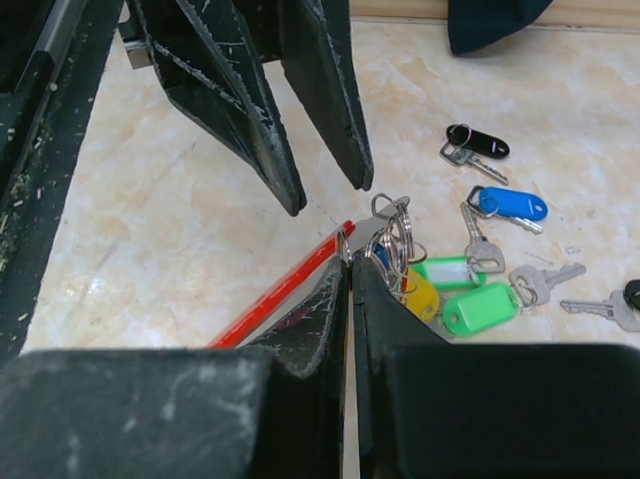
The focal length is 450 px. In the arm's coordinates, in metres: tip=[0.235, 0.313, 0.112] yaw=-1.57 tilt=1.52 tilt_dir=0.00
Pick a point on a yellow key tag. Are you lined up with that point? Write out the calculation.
Yellow key tag: at (421, 296)
Spot straight below the gripper: (328, 366)
Offset right in the image ≈ 0.048 m
Offset up in the image ≈ 0.036 m
Image right, in the arm's axes = (cos(yaw), sin(yaw)) = (cos(-1.57), sin(-1.57)) = (0.001, -1.000)
Image up, in the arm's axes = (-sin(yaw), cos(yaw)) = (1.000, 0.001)
Move = offset right × image right + offset up × image up = 0.048 × (0.001, -1.000) + 0.036 × (1.000, 0.001) = (0.036, -0.048) m
Target = tip + move = (0.235, 0.313) + (0.036, -0.048) = (0.271, 0.265) m
Distance to move = √(0.036² + (-0.048)²) = 0.060 m
Lined up (within 0.02 m)? 0.060 ≥ 0.02, so no
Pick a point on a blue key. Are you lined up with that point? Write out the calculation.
Blue key: at (498, 201)
Spot straight below the gripper: (328, 366)
Offset right in the image ≈ 0.107 m
Offset up in the image ≈ 0.110 m
Image right, in the arm's axes = (cos(yaw), sin(yaw)) = (cos(-1.57), sin(-1.57)) = (0.001, -1.000)
Image up, in the arm's axes = (-sin(yaw), cos(yaw)) = (1.000, 0.001)
Move = offset right × image right + offset up × image up = 0.107 × (0.001, -1.000) + 0.110 × (1.000, 0.001) = (0.110, -0.107) m
Target = tip + move = (0.235, 0.313) + (0.110, -0.107) = (0.345, 0.206) m
Distance to move = √(0.110² + (-0.107)²) = 0.153 m
Lined up (within 0.02 m)? 0.153 ≥ 0.02, so no
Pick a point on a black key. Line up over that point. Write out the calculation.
Black key: at (465, 138)
Spot straight below the gripper: (328, 366)
Offset right in the image ≈ 0.090 m
Offset up in the image ≈ 0.165 m
Image right, in the arm's axes = (cos(yaw), sin(yaw)) = (cos(-1.57), sin(-1.57)) = (0.001, -1.000)
Image up, in the arm's axes = (-sin(yaw), cos(yaw)) = (1.000, 0.001)
Move = offset right × image right + offset up × image up = 0.090 × (0.001, -1.000) + 0.165 × (1.000, 0.001) = (0.165, -0.090) m
Target = tip + move = (0.235, 0.313) + (0.165, -0.090) = (0.400, 0.223) m
Distance to move = √(0.165² + (-0.090)²) = 0.188 m
Lined up before moving (within 0.02 m)? 0.188 ≥ 0.02, so no
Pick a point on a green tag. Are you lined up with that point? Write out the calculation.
Green tag: at (488, 306)
Spot straight below the gripper: (328, 366)
Offset right in the image ≈ 0.088 m
Offset up in the image ≈ 0.035 m
Image right, in the arm's axes = (cos(yaw), sin(yaw)) = (cos(-1.57), sin(-1.57)) = (0.001, -1.000)
Image up, in the arm's axes = (-sin(yaw), cos(yaw)) = (1.000, 0.001)
Move = offset right × image right + offset up × image up = 0.088 × (0.001, -1.000) + 0.035 × (1.000, 0.001) = (0.035, -0.088) m
Target = tip + move = (0.235, 0.313) + (0.035, -0.088) = (0.270, 0.225) m
Distance to move = √(0.035² + (-0.088)²) = 0.095 m
Lined up (within 0.02 m)? 0.095 ≥ 0.02, so no
